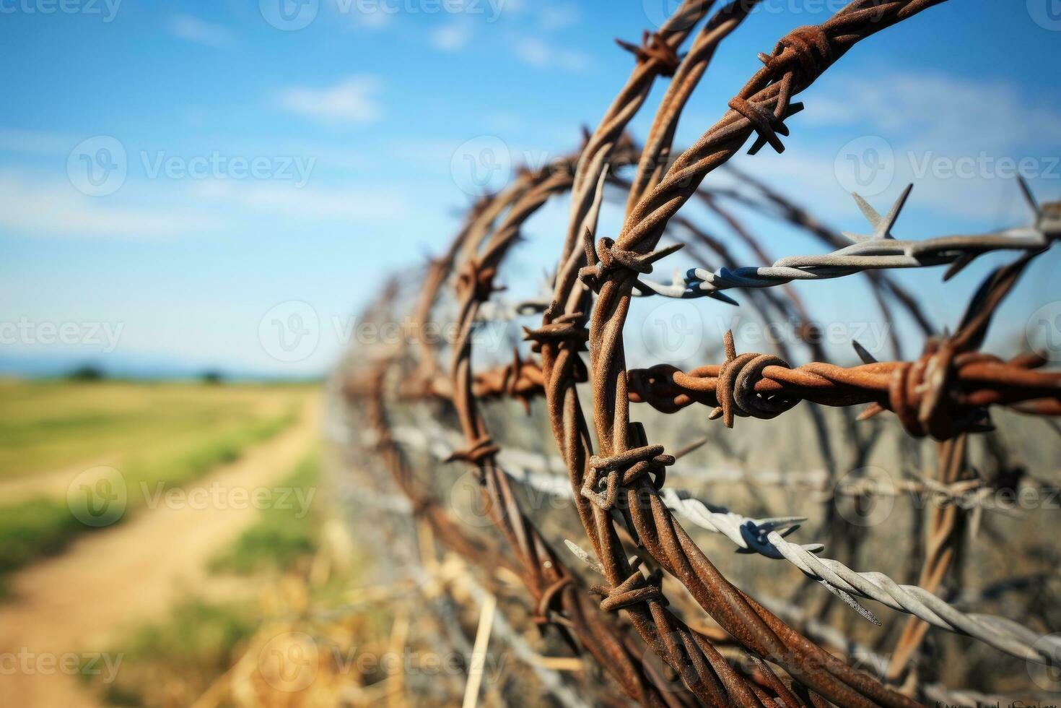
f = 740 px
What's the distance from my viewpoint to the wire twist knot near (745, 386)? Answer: 250 mm
